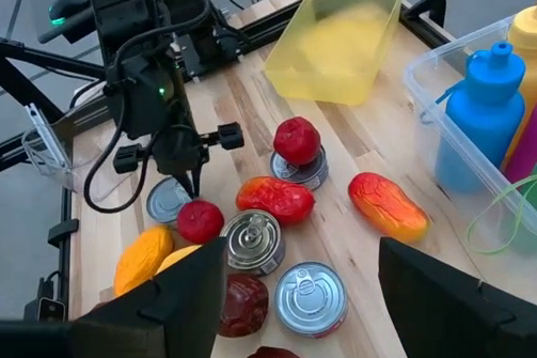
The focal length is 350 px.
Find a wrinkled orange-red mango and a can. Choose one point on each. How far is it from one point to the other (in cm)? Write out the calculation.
Wrinkled orange-red mango: pixel (382, 202), depth ≈ 42.8 cm
Can: pixel (311, 300), depth ≈ 40.9 cm
Difference across the image ≈ 14.7 cm
Depth difference = 42.8 − 40.9 = 1.9 cm
Total distance = √(difference across the image² + depth difference²) = √(14.7² + 1.9²) = 14.8 cm
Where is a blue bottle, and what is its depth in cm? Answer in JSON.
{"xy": [485, 108], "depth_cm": 34.5}
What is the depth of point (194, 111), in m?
0.707
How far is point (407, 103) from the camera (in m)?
0.569
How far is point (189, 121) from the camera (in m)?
0.450
